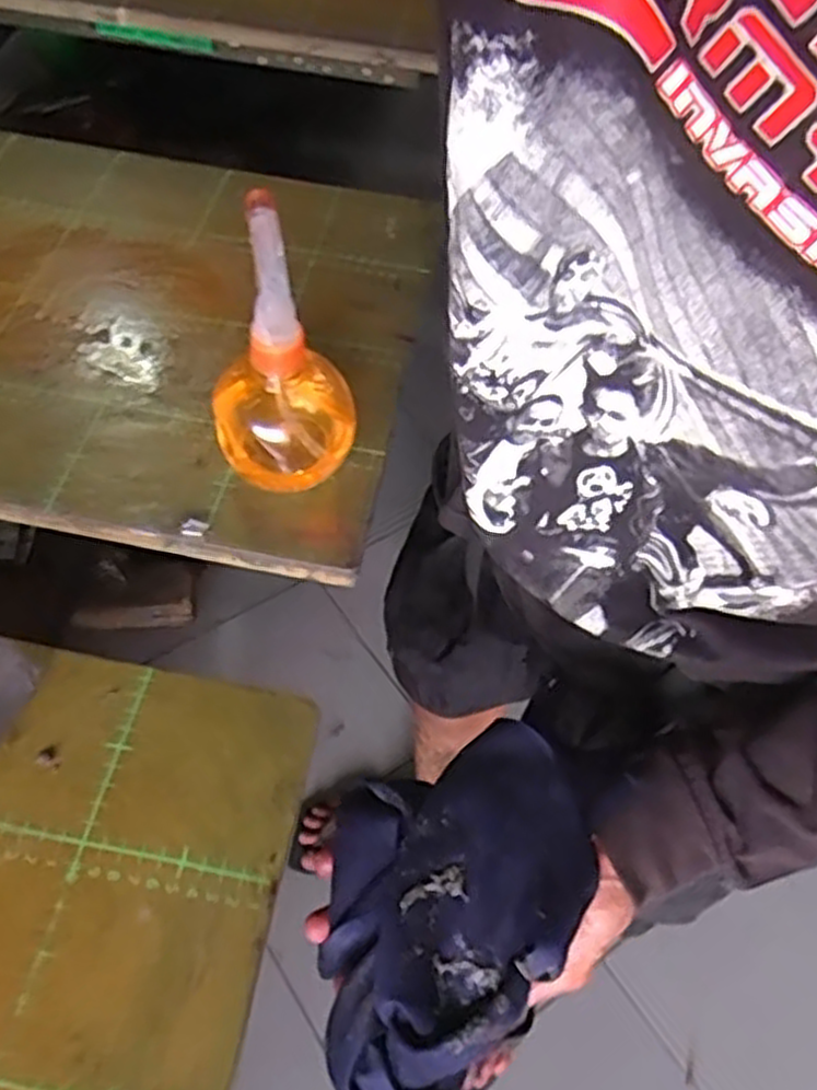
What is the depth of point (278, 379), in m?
0.468
